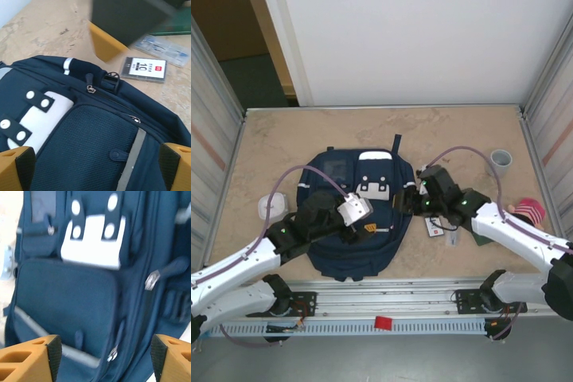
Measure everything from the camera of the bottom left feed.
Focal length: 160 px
Would moving the gripper 200 mm in its pointing direction leave it still before the bag near (70, 299)? Answer yes or no.
Answer:
no
Figure out whether the bag near (70, 299) lies left or right of the hand.
Answer:
left
